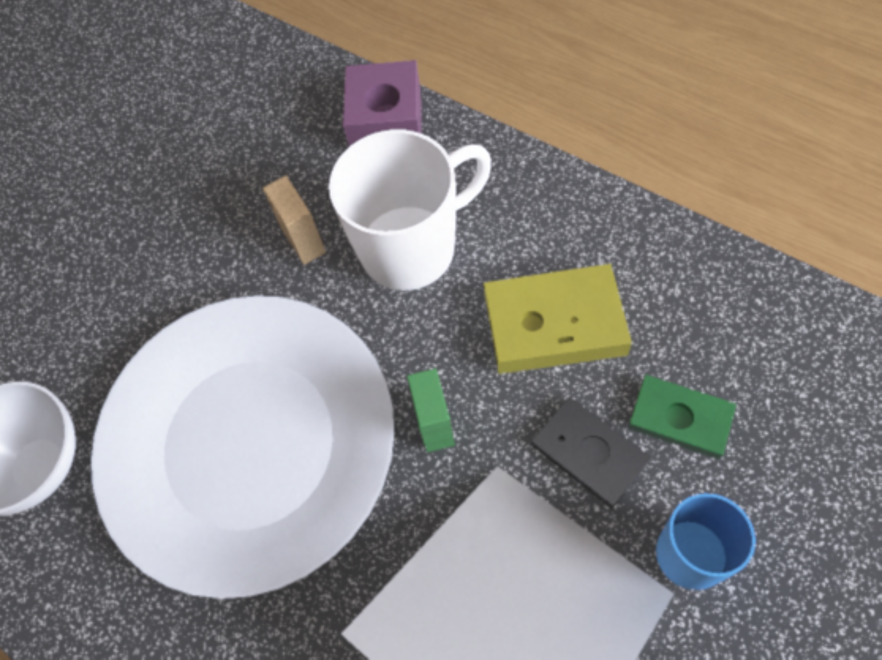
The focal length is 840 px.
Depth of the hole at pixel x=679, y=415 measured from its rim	0.007 metres
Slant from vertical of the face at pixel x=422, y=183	5 degrees
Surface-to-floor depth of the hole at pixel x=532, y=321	0.008 metres
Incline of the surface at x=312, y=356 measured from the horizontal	22 degrees
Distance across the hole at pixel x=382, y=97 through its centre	0.031 metres
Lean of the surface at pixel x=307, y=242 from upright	0 degrees
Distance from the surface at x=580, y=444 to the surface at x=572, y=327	0.085 metres
